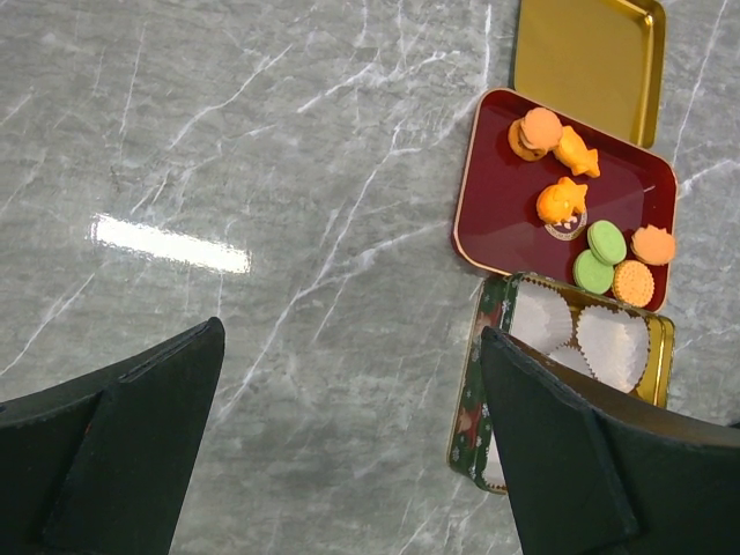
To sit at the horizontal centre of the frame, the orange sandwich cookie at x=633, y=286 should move left.
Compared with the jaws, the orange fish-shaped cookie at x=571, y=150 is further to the right in the image.
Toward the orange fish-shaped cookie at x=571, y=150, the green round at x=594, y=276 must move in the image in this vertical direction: up.
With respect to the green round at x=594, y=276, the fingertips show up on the left side of the frame.
